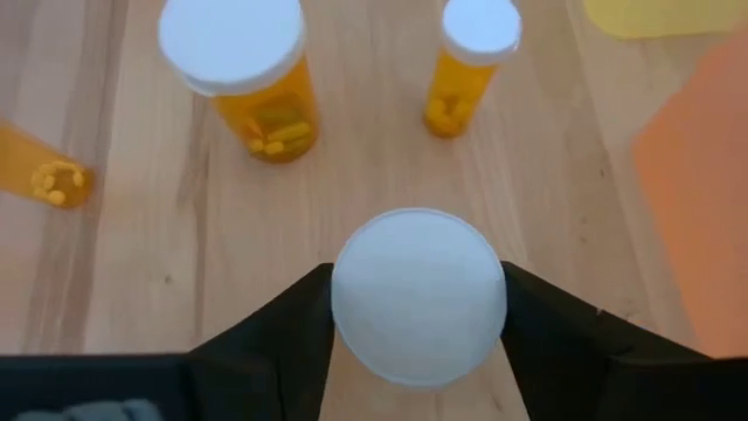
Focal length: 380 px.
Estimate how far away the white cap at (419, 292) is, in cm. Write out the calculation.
Actual span ≈ 4.4 cm
Endpoints: (419, 208), (419, 386)
Span in pixels = 386 - 208 = 178 px
Distance from the camera = focal length · actual span / span in pixels = 380 · 4.4 / 178 = 9.4 cm
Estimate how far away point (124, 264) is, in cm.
16.1
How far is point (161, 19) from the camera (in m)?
0.117
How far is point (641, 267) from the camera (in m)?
0.163
